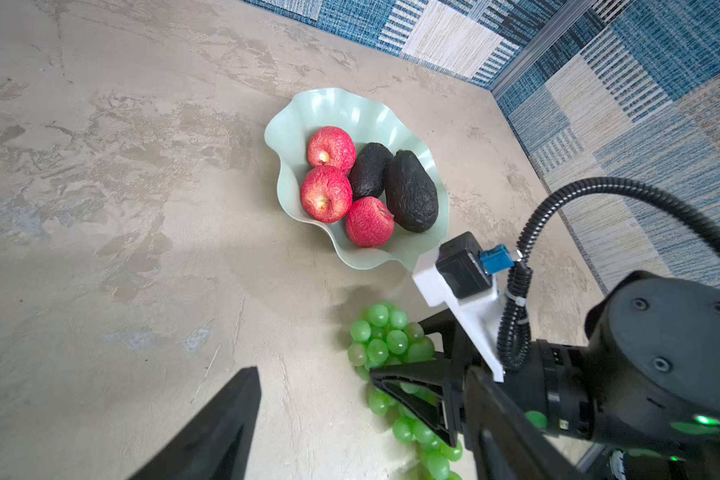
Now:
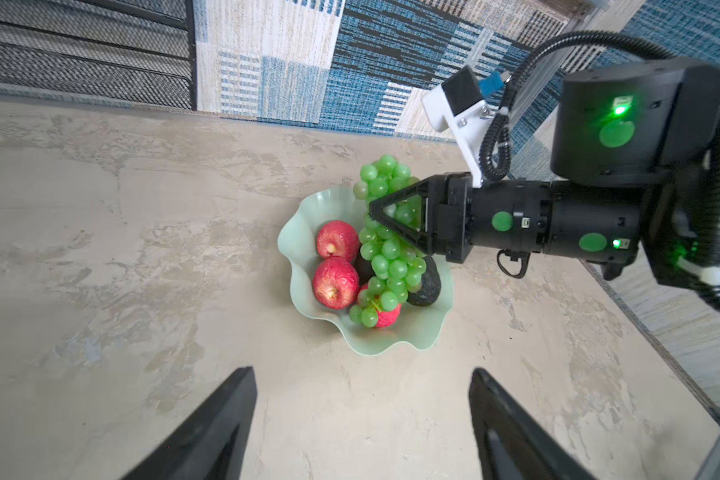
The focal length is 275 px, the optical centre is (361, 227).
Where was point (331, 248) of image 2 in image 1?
[324, 157]
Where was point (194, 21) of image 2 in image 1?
out of view
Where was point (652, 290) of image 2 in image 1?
[621, 254]
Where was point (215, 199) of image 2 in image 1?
[189, 79]
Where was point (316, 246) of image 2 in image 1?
[307, 151]
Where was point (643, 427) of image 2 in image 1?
hidden
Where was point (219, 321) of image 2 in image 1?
[190, 215]
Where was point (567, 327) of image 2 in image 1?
[542, 277]
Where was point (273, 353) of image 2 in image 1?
[252, 258]
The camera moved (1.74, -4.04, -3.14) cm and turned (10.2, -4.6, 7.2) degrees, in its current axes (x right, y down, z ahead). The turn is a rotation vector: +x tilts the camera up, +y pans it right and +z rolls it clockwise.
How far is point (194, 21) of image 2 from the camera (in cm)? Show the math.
Same point in image 1: out of view, so can't triangulate
Depth by eye ≈ 41.9 cm
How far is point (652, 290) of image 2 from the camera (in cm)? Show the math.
Same point in image 1: (621, 254)
Lens distortion: small
Corrected for the turn = (621, 254) rotated by (-10.2, 4.6, -7.2) degrees = (678, 271)
Parallax in x = 678 − 652 = 26 px
Pixels from centre = 678 − 361 = 317 px
Depth = (focal length × move right − pixels from centre × move ahead) ÷ parallax = (275 × 1.74 − 317 × (-3.14)) ÷ 26 = (478.5 − (-995.38)) ÷ 26 = 1473.88 ÷ 26 = 56.7 cm
